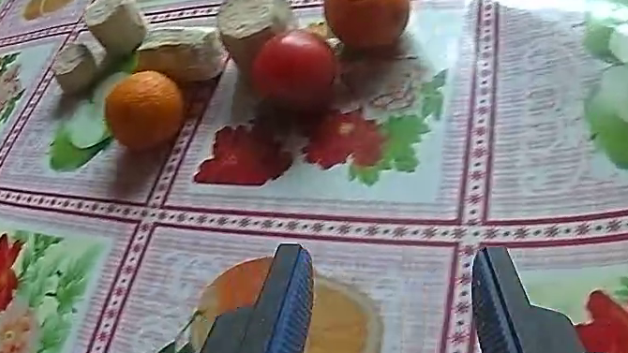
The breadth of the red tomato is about 3.2 centimeters.
